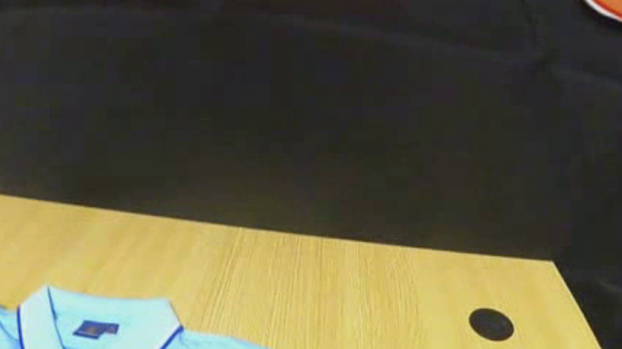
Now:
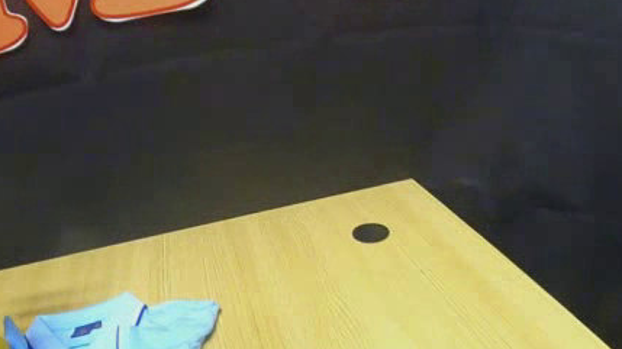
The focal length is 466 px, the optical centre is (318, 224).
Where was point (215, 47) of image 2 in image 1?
[396, 23]
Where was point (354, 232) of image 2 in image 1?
[472, 315]
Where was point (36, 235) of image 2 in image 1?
[88, 180]
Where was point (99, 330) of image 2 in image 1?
[111, 339]
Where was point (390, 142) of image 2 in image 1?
[551, 214]
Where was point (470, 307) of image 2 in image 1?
out of view
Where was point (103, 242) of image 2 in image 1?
[164, 214]
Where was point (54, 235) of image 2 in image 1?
[108, 187]
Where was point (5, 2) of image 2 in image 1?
out of view
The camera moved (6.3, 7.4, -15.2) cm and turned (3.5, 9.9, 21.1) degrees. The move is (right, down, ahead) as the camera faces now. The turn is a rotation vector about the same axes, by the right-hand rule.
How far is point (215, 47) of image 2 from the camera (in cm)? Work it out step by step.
In image 1: (396, 23)
Lens distortion: too large to triangulate
Depth ~ 54.5 cm
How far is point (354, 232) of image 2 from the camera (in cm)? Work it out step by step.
In image 1: (472, 315)
Lens distortion: too large to triangulate
Depth ~ 64.3 cm
